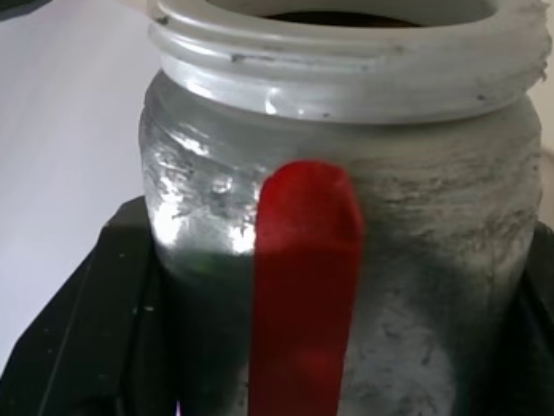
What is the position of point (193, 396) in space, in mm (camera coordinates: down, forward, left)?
(22, 77, 10)

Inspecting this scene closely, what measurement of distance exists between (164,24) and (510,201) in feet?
0.128

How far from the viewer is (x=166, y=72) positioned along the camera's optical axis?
0.218 ft

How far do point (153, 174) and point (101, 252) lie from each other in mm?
12

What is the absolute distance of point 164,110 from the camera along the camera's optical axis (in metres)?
0.066

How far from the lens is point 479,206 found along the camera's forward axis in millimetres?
61

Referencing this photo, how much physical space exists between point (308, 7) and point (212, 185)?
2.8 cm

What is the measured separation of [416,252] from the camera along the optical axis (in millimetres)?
61

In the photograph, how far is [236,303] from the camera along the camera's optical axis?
66 mm

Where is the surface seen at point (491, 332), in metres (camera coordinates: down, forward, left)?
(0.013, 0.070, -0.023)

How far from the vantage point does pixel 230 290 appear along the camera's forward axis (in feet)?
0.217

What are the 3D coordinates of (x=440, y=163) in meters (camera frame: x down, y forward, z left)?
(-0.004, 0.059, -0.015)

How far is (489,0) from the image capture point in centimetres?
7.0

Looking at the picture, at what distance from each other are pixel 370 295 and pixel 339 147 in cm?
1.5

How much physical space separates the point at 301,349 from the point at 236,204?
1.6 centimetres

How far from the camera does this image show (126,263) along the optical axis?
0.072m

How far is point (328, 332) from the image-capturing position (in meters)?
0.064

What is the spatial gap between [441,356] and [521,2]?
0.039 meters
